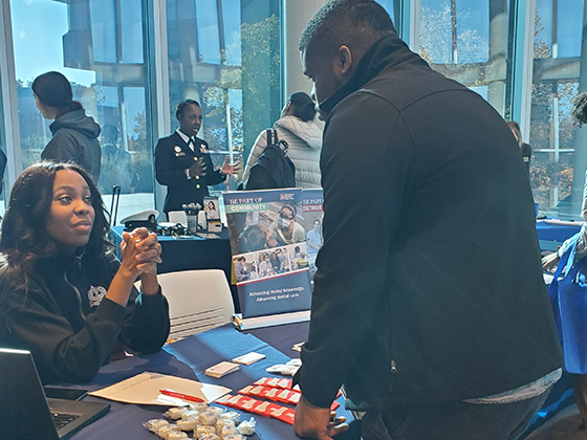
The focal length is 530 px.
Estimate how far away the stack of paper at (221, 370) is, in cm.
154.1
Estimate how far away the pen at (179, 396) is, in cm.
134.2
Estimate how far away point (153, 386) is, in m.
1.396
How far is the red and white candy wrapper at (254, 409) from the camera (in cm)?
129.9
